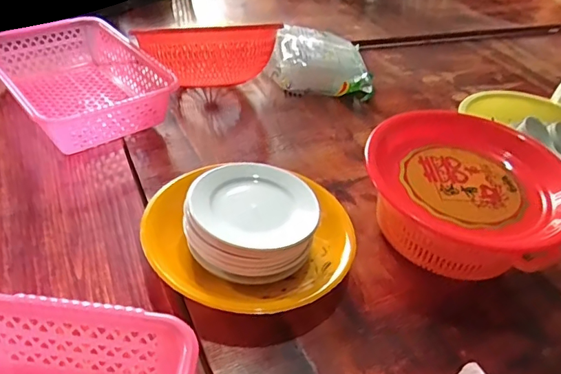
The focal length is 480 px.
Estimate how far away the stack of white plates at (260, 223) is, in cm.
56.8
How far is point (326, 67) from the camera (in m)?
0.919
